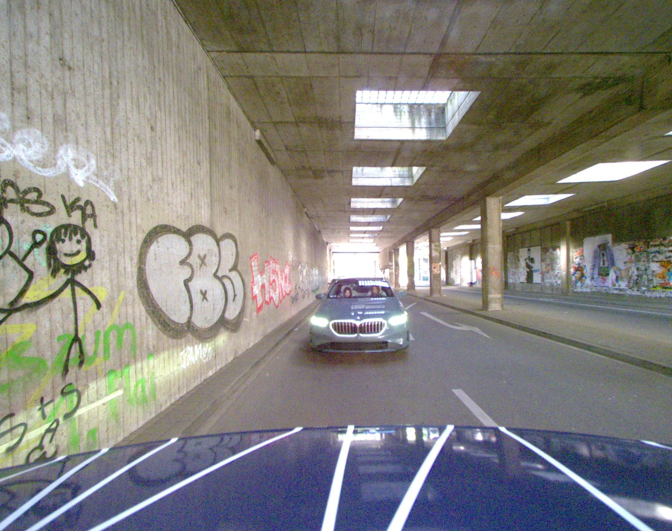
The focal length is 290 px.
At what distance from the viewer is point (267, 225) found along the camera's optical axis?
7.92 meters

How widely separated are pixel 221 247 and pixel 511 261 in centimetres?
2468

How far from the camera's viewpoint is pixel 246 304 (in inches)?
242

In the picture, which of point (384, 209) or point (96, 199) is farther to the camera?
point (384, 209)

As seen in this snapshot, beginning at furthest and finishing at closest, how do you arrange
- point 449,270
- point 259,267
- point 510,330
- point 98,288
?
point 449,270, point 510,330, point 259,267, point 98,288

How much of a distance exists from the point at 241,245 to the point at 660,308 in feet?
52.6

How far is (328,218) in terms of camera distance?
17.2 metres

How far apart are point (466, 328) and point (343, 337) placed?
516 centimetres

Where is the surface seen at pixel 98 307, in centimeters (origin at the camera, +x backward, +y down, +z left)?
(-261, 36, 202)

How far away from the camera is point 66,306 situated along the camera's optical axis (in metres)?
2.33

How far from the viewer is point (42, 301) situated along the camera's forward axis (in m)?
2.16

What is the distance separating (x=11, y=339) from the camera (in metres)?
1.92

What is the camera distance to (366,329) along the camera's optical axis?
494 cm

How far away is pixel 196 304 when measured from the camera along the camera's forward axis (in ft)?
13.8

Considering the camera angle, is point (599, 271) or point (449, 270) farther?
point (449, 270)

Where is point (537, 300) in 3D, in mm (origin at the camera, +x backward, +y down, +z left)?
(-16473, 2029, -11803)

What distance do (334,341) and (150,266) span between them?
2.86m

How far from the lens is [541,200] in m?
14.5

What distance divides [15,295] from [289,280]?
8.69 m

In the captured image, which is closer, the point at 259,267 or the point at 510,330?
the point at 259,267

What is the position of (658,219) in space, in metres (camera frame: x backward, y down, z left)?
(-11.98, -1.99, -13.85)

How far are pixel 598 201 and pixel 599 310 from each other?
5.76m

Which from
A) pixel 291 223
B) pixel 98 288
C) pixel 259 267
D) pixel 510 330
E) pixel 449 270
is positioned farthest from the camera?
pixel 449 270
